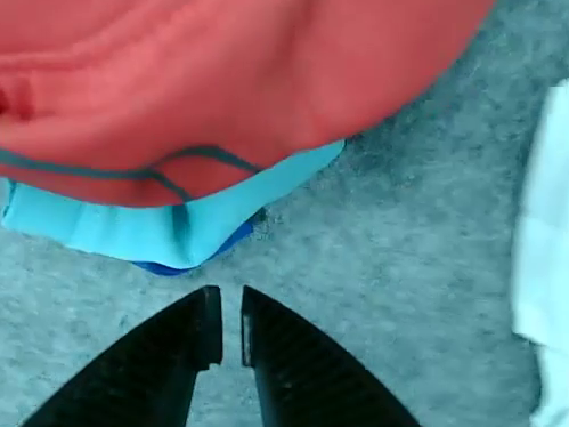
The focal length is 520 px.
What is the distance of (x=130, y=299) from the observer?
20.9 cm

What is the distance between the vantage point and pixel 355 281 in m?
0.22

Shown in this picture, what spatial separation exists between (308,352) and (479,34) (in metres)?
0.14

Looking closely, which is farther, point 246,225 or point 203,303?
point 246,225

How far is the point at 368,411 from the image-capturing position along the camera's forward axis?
8.9cm

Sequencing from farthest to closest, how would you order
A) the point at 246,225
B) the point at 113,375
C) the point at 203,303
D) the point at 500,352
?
1. the point at 500,352
2. the point at 246,225
3. the point at 203,303
4. the point at 113,375

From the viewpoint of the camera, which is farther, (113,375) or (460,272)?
(460,272)

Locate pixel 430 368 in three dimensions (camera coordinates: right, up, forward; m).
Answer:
(0.063, -0.068, 0.233)

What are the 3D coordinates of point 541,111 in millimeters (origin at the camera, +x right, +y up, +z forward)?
(94, 37, 200)

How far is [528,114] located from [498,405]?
131mm

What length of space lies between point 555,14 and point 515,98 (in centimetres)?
3.0

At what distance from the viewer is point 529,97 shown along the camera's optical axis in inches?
7.80

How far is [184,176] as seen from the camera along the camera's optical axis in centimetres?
10.9

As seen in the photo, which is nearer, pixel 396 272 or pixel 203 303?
pixel 203 303

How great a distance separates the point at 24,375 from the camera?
217 mm

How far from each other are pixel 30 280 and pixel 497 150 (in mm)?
189

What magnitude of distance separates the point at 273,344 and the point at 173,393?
0.02 meters

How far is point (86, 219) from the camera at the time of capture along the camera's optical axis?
5.19 inches

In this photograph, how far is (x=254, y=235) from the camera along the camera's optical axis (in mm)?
205

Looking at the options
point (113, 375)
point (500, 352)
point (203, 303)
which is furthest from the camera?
point (500, 352)

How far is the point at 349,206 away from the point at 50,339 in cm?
13.6

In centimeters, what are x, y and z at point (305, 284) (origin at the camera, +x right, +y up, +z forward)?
(0.8, -2.9, 21.5)

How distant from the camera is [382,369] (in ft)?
0.76
